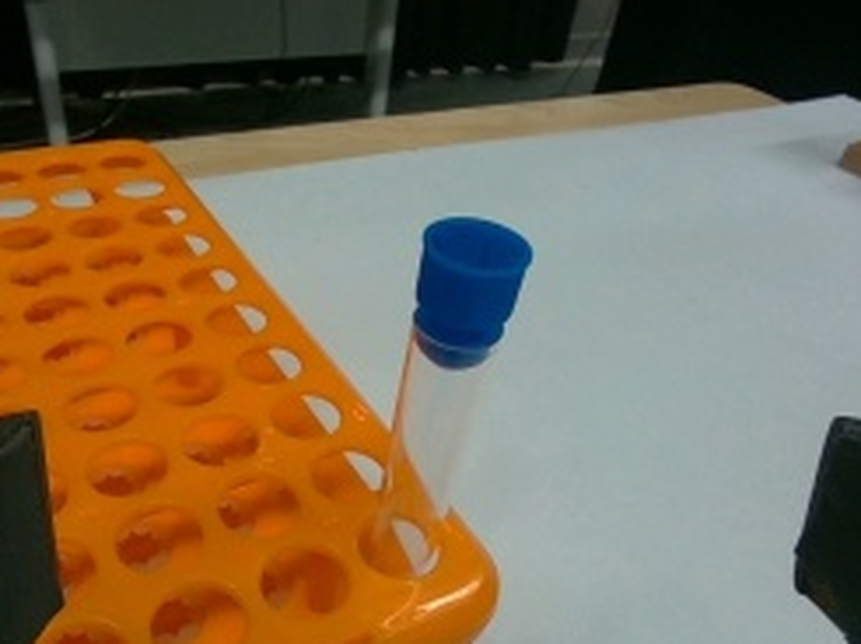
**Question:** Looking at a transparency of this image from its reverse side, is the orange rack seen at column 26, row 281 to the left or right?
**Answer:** right

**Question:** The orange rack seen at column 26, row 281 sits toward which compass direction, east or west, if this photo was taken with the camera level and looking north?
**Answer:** west

